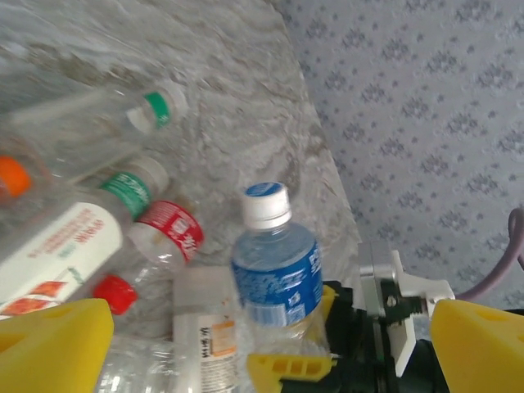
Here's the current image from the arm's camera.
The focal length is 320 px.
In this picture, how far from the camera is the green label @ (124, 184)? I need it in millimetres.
265

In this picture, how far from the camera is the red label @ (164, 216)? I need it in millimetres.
278

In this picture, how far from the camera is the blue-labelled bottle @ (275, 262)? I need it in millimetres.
202

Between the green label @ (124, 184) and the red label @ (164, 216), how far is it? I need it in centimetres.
4.2

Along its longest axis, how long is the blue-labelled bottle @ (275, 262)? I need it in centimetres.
12.0

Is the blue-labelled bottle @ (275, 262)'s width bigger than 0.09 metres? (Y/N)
N

